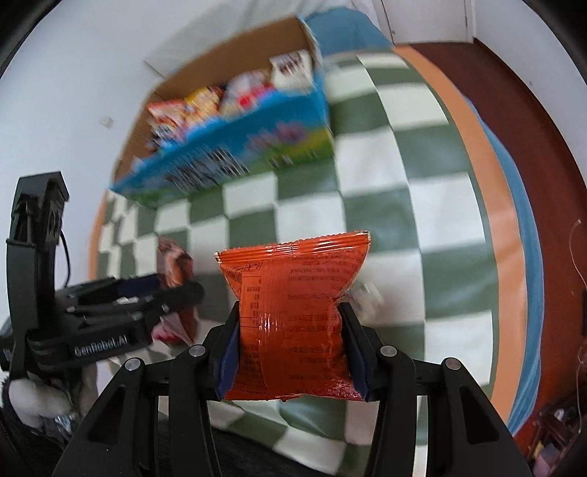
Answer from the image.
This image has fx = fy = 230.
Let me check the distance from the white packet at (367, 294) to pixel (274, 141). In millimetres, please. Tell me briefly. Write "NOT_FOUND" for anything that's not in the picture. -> Best guess: 186 millimetres.
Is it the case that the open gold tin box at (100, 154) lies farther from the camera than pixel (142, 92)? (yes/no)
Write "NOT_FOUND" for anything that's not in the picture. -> NOT_FOUND
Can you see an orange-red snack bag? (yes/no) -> yes
